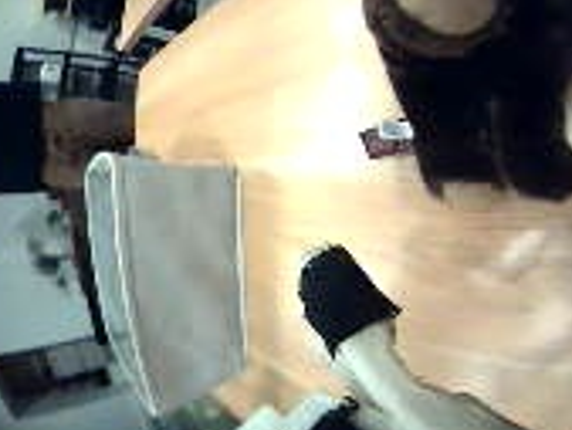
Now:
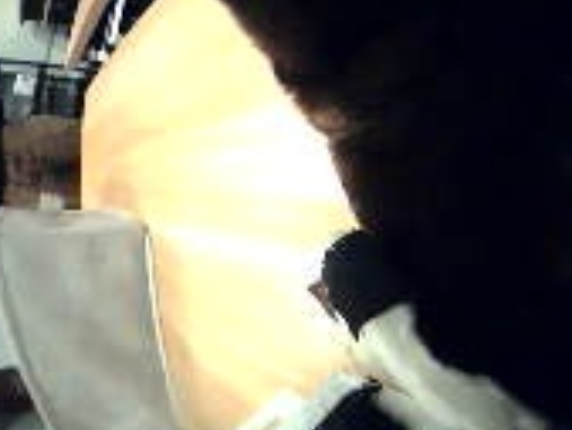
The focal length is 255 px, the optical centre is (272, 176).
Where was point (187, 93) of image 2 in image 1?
[280, 64]
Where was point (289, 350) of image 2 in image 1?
[368, 224]
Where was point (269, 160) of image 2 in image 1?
[353, 103]
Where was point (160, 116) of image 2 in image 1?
[250, 83]
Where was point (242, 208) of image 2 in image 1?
[333, 135]
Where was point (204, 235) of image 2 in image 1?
[299, 160]
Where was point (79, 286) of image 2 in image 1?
[186, 210]
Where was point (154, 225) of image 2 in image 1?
[242, 165]
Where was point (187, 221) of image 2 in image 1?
[282, 154]
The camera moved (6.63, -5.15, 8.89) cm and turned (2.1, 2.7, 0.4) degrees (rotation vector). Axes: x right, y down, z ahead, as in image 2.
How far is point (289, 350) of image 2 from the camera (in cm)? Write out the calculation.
Match in image 1: (368, 224)
Lens distortion: too large to triangulate
Depth ≈ 13.3 cm
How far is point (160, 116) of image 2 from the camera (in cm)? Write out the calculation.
Match in image 1: (250, 83)
Lens distortion: too large to triangulate
Depth ≈ 23.9 cm
